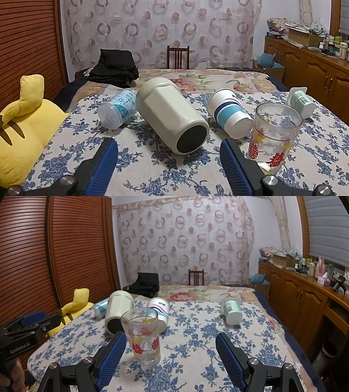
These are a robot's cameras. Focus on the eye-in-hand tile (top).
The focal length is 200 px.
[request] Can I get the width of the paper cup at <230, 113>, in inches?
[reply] ~2.2 inches
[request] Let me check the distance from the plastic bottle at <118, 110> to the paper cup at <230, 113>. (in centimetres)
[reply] ~19.7 centimetres
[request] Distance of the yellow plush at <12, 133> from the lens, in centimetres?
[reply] ~43.7 centimetres
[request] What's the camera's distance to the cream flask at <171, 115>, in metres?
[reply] ~0.287 metres
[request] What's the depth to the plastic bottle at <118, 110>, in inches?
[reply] ~13.5 inches
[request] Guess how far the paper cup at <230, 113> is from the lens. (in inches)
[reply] ~12.8 inches
